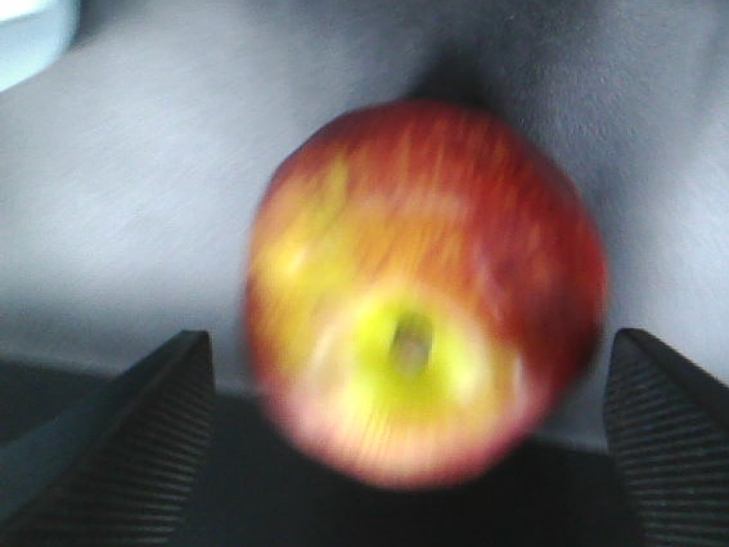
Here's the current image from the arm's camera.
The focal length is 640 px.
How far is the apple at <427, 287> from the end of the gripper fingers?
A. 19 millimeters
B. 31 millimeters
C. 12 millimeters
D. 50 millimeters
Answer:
B. 31 millimeters
